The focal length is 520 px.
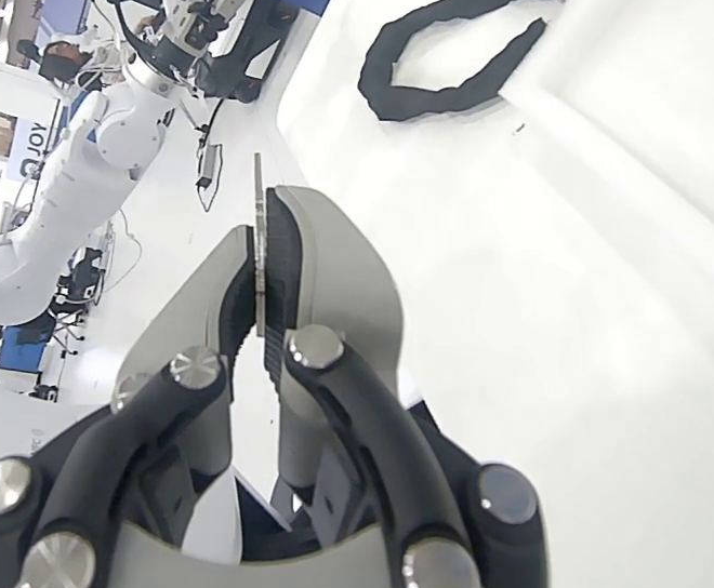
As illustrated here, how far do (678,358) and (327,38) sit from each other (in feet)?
1.986

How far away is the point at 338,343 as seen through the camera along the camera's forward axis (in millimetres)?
92

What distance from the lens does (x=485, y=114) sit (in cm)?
45.3

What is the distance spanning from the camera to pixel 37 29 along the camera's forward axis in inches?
197.80

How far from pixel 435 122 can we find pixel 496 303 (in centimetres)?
19.0

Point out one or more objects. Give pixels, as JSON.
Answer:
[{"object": "key", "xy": [259, 187]}]

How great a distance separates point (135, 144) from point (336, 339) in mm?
583

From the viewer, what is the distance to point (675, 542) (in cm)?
30.0

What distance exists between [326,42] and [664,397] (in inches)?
24.22

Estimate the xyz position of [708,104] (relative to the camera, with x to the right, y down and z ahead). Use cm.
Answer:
(18.9, -10.3, 30.8)

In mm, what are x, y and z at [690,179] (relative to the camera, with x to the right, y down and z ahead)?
(178, -62, 311)

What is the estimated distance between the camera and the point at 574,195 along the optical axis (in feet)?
1.239

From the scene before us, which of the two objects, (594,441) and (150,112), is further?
(150,112)

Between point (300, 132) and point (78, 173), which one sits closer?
point (78, 173)

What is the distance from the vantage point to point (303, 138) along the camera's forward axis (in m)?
0.717

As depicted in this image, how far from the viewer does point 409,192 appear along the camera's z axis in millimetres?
508

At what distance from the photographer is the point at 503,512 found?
0.077m

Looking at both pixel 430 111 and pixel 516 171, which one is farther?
pixel 430 111
